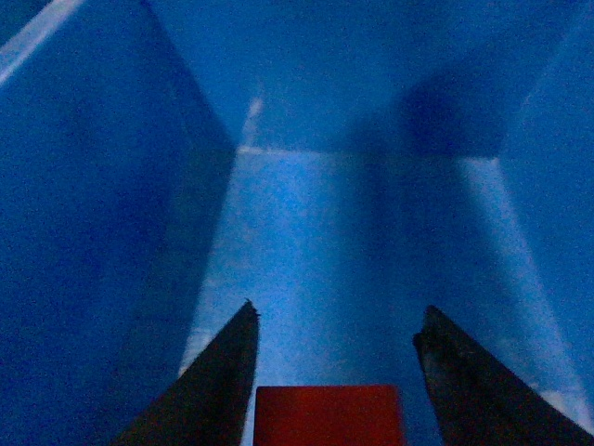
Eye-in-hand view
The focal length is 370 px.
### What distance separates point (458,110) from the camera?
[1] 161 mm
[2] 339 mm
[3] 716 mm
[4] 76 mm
[2] 339 mm

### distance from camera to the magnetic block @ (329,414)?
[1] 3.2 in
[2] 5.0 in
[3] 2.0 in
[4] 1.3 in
[1] 3.2 in

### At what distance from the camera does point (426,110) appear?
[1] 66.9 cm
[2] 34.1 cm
[2] 34.1 cm

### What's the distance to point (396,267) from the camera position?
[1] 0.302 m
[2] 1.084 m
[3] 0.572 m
[1] 0.302 m

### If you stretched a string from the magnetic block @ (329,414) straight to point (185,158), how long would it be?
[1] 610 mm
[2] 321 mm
[2] 321 mm

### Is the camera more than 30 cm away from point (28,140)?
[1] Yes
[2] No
[2] No

